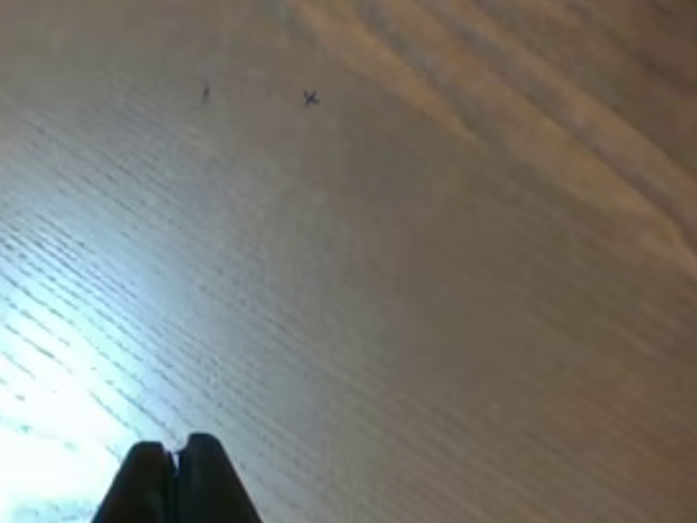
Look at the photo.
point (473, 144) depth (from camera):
30.3 centimeters.
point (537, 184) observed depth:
30.6 centimeters.
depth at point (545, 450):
32.1 centimeters.
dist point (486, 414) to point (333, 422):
5.5 centimeters.
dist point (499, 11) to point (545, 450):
15.6 centimeters.
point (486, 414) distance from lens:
31.9 centimeters.
